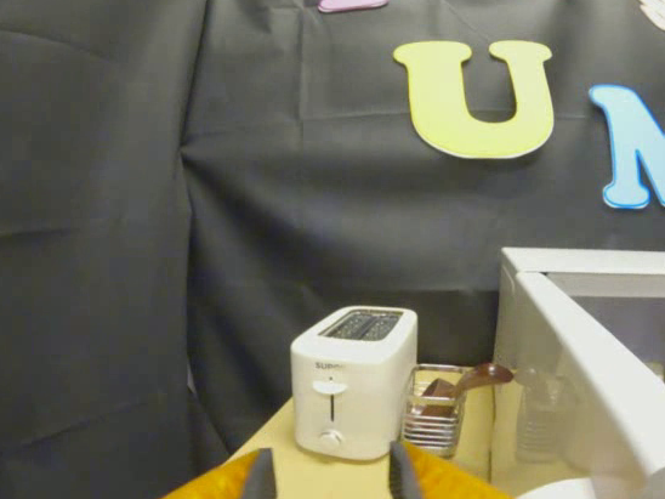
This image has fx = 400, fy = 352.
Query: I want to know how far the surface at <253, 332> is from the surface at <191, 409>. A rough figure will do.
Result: 0.28 m
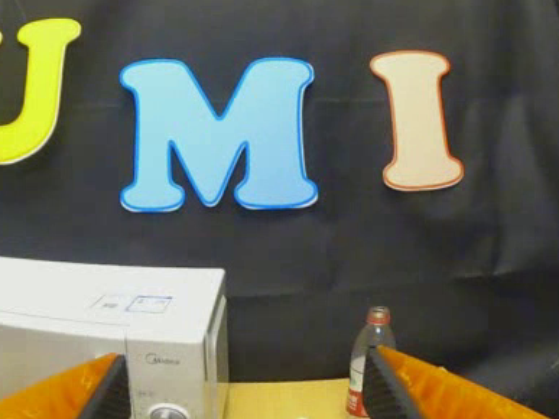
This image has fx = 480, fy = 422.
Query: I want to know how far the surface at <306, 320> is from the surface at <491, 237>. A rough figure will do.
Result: 0.40 m
